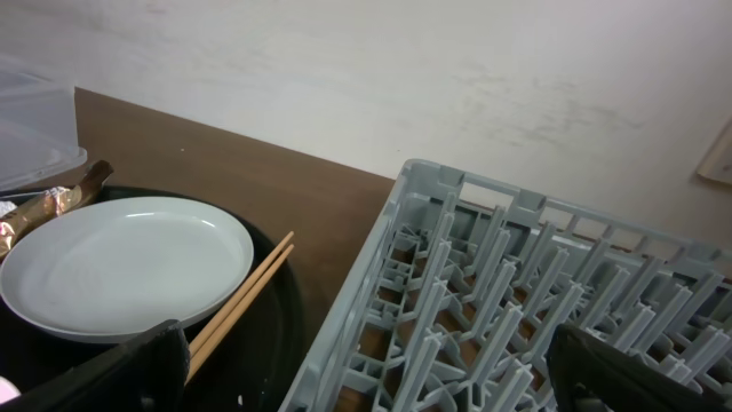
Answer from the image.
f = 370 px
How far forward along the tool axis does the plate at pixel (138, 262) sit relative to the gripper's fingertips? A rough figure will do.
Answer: Approx. 21cm.
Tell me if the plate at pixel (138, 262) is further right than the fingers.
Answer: No.
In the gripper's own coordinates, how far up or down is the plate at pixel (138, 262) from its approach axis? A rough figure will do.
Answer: Down: 12cm.
